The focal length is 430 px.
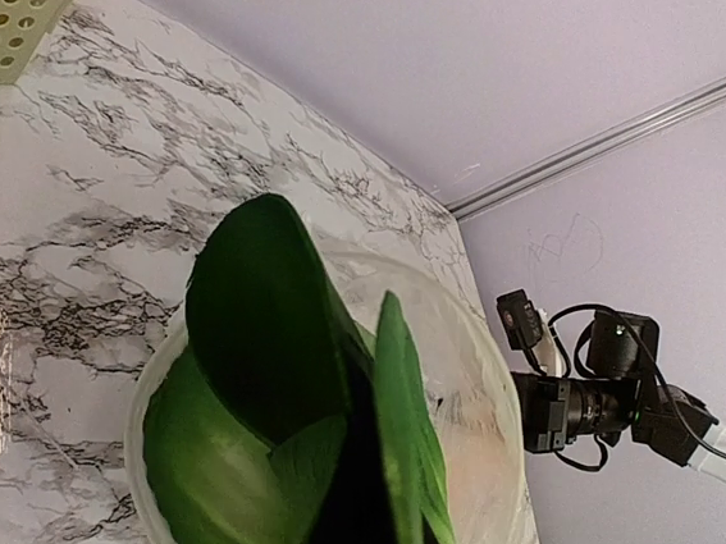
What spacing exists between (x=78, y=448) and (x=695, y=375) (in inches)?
30.51

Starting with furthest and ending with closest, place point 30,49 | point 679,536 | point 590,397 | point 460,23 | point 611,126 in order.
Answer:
point 611,126
point 679,536
point 460,23
point 590,397
point 30,49

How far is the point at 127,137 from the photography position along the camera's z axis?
0.252 m

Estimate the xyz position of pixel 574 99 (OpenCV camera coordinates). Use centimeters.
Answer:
(33.8, -27.8, 59.9)

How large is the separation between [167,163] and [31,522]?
237mm

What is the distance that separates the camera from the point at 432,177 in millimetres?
733

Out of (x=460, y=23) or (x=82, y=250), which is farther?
(x=460, y=23)

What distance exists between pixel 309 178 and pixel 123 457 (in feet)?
1.036

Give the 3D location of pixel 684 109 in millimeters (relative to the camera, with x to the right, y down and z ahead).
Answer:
(597, -306, 612)

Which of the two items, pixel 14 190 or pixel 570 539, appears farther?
pixel 570 539

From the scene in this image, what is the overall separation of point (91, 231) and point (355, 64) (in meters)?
0.376

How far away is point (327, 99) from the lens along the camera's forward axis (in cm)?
51.5

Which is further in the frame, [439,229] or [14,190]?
[439,229]

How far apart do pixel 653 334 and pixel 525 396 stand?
14.2 centimetres

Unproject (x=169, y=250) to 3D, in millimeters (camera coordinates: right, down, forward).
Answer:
(-121, -14, 253)

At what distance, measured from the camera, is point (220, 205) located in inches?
12.07

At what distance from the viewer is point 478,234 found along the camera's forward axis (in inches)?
32.41

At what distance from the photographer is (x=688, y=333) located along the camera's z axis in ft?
1.849

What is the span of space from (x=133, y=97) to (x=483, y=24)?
0.399 meters

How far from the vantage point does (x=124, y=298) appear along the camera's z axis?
0.702 ft

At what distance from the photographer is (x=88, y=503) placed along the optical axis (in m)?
0.152

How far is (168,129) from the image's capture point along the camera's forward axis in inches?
11.28

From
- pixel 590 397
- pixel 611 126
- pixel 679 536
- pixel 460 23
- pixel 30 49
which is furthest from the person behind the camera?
pixel 611 126
